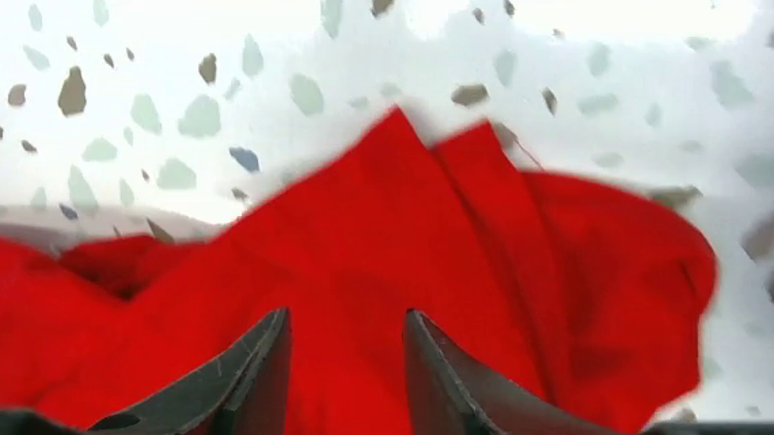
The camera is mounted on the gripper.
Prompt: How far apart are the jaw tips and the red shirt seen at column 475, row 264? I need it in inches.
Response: It measures 3.6 in.

